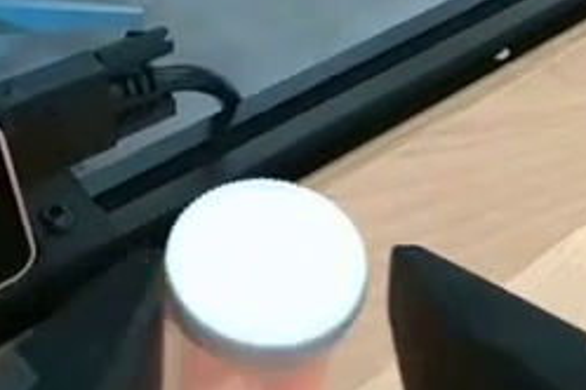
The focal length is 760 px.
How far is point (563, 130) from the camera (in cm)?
20.2
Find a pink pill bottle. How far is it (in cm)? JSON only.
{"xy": [264, 254], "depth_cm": 10.1}
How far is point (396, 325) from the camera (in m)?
0.112
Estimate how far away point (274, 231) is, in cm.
10.3
